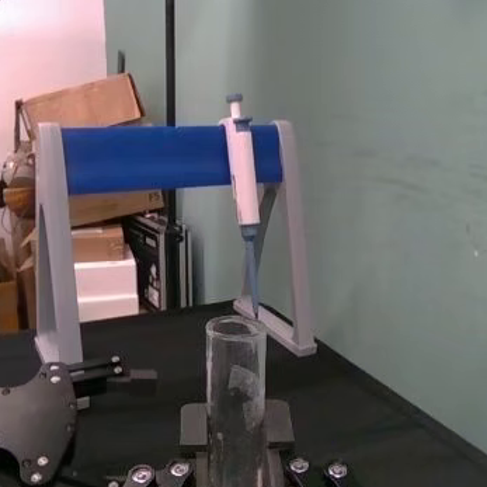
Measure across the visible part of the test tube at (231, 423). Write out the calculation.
Real span ~ 1.6 cm
Opposite edges: (208, 424), (263, 423)
Span in pixels = sqrt((263 - 208)**2 + (424 - 423)**2) = 55 px
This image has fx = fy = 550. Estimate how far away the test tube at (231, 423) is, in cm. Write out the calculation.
Depth = focal length * real span / span in pixels = 550 * 1.6 / 55 = 16.0 cm
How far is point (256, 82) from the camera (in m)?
1.34
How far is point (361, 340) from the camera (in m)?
1.08
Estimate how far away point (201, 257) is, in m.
1.77
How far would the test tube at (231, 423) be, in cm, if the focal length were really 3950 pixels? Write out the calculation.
Depth = focal length * real span / span in pixels = 3950 * 1.6 / 55 = 114.9 cm
